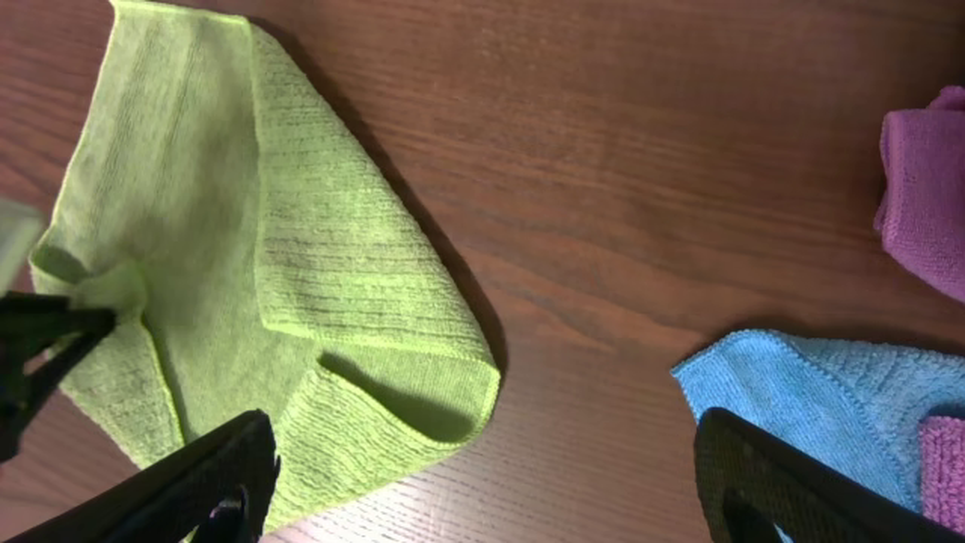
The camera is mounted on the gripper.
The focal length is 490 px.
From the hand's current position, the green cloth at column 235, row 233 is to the left.
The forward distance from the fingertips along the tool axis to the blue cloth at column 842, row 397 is 10.5 centimetres.
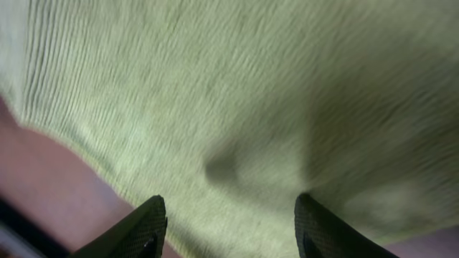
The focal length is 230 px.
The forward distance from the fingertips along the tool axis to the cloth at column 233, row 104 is 1.1 centimetres.
